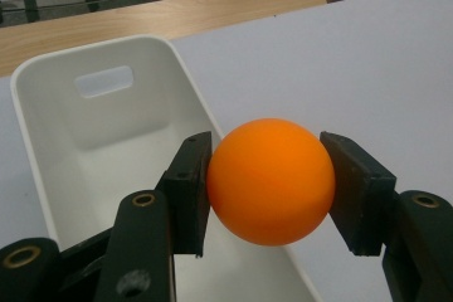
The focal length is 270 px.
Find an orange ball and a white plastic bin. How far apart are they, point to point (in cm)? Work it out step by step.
Orange ball: at (269, 178), depth ~ 8.1 cm
White plastic bin: at (111, 108), depth ~ 22.5 cm
Difference in the image plane ~ 12.2 cm
Depth difference = 22.5 - 8.1 = 14.4 cm
Total distance = sqrt(difference in the image plane**2 + depth difference**2) = sqrt(12.2**2 + 14.4**2) = 18.9 cm
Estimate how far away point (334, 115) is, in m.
0.31
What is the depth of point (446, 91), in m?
0.35
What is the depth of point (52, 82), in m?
0.18
